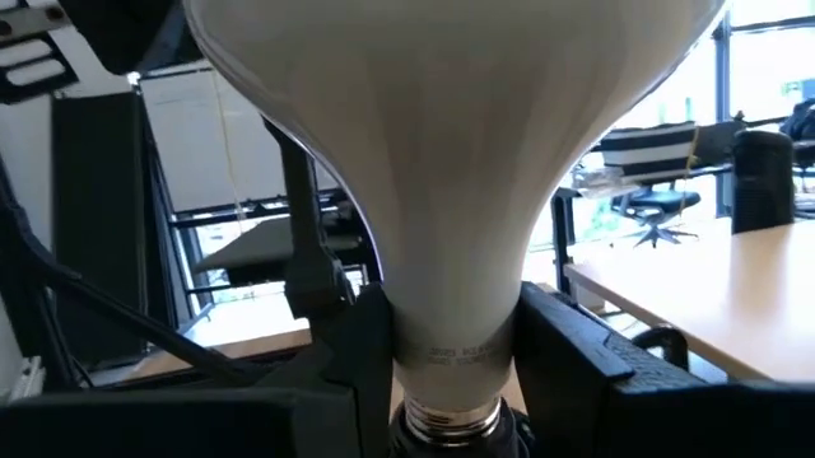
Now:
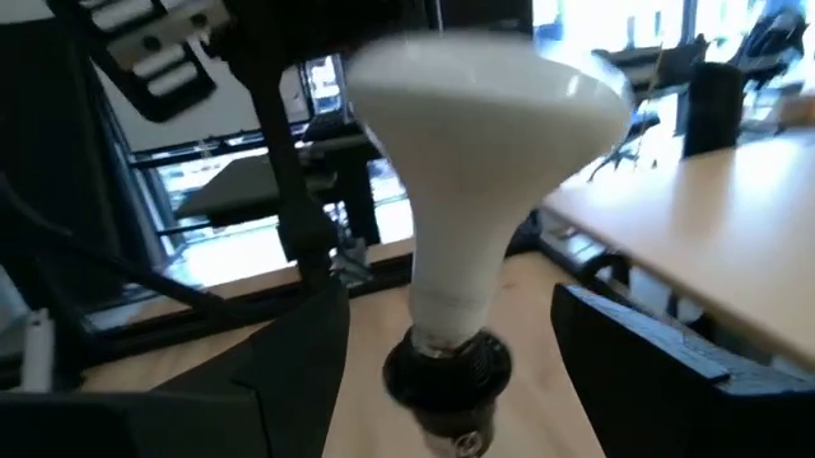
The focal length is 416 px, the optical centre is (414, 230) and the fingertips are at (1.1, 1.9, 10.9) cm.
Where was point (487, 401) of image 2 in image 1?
out of view
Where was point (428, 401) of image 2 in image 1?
out of view
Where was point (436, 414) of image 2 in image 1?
out of view
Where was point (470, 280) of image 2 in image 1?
[469, 318]
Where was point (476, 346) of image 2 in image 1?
[506, 431]
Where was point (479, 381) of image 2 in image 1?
out of view
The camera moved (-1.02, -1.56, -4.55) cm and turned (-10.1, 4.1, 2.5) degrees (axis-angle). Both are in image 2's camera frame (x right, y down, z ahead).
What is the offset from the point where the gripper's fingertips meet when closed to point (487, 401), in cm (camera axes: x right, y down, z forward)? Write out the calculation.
Same point in image 1: out of view, so can't triangulate
Estimated depth ≈ 17.6 cm
Right of the camera = (x − centre x) × depth ÷ focal length = (487 − 414) × 17.6 ÷ 416 = 3.1 cm
Down from the camera = (y − centre y) × depth ÷ focal length = (401 − 230) × 17.6 ÷ 416 = 7.2 cm
Offset = (right, down, depth) − fingertips = (3.1, 7.2, 17.6) − (1.1, 1.9, 10.9) = (2.0, 5.3, 6.7) cm
Would closing now pinch that exact spot? no
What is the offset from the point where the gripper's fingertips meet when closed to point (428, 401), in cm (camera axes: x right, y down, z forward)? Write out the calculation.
Same point in image 1: out of view, so can't triangulate
Estimated depth ≈ 17.4 cm
Right of the camera = (x − centre x) × depth ÷ focal length = (428 − 414) × 17.4 ÷ 416 = 0.6 cm
Down from the camera = (y − centre y) × depth ÷ focal length = (401 − 230) × 17.4 ÷ 416 = 7.2 cm
Offset = (right, down, depth) − fingertips = (0.6, 7.2, 17.4) − (1.1, 1.9, 10.9) = (-0.5, 5.3, 6.5) cm
Would closing now pinch that exact spot? no
